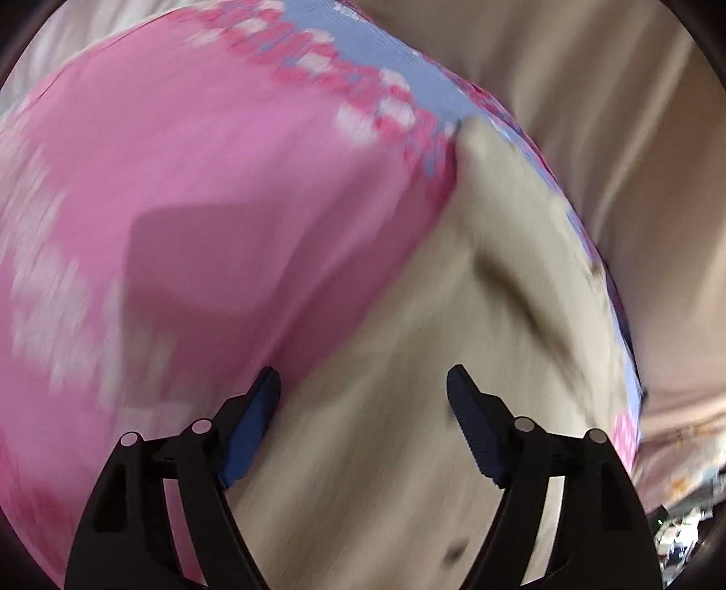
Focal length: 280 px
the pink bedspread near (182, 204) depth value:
10.4 cm.
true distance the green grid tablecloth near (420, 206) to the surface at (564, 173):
Green grid tablecloth not found.
